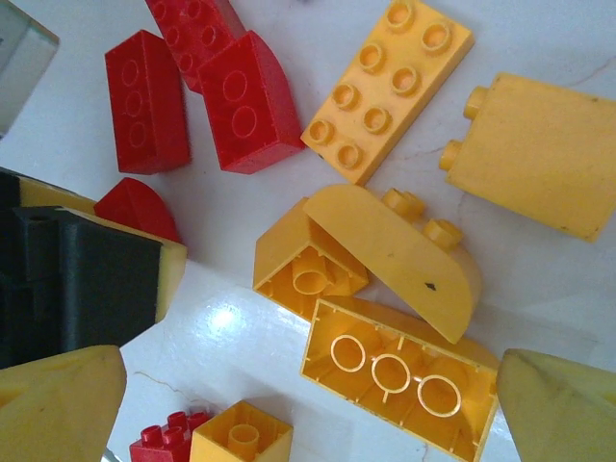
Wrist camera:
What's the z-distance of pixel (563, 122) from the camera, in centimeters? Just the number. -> 9.1
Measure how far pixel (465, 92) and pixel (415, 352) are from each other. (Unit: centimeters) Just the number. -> 9.1
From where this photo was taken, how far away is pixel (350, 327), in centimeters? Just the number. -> 13.9
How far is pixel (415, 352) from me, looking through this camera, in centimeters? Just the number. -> 12.8
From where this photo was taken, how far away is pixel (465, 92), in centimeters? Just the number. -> 13.1
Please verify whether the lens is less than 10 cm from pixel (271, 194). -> no
